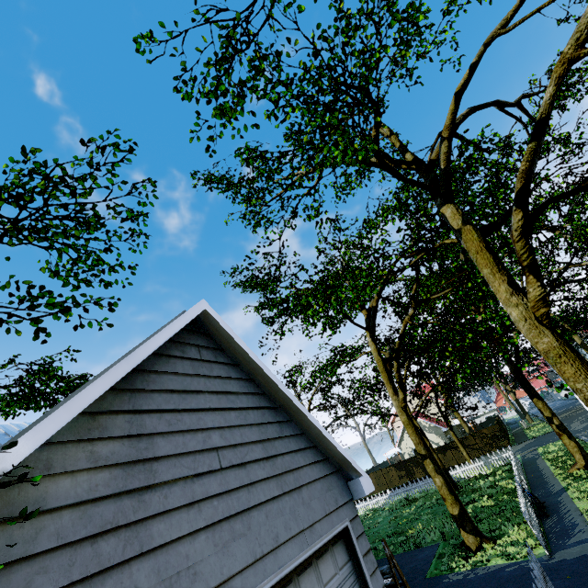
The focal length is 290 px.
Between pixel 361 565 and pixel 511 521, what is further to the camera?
pixel 511 521

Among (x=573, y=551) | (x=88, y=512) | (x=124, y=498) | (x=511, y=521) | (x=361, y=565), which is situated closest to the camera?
(x=88, y=512)

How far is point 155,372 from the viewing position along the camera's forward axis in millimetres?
3713

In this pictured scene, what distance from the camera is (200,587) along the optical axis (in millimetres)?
2764

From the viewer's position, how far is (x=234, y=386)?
4.70m

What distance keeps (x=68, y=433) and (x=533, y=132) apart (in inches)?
281

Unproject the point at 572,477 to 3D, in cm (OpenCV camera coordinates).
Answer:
(1277, 840, 1347)

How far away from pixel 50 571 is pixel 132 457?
0.92 meters

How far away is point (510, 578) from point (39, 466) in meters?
11.3

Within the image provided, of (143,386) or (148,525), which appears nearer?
(148,525)

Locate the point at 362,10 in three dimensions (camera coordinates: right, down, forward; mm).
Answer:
(1229, -5088, 5277)

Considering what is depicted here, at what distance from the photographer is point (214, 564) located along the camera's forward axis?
2.98 metres

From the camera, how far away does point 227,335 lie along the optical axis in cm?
488

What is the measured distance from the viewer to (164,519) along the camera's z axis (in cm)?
287

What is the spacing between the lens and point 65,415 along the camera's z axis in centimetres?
244

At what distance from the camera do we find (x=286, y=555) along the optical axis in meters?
3.69

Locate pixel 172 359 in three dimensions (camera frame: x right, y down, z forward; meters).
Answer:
(-1.67, 0.90, 4.03)

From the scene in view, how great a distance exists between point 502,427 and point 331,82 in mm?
42665

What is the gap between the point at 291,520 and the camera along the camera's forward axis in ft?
13.4

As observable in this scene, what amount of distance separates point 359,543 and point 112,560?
4146mm

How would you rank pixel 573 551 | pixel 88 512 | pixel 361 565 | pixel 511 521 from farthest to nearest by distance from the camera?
pixel 511 521
pixel 573 551
pixel 361 565
pixel 88 512

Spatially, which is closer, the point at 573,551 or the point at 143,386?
the point at 143,386

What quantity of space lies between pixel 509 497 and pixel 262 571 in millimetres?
15443
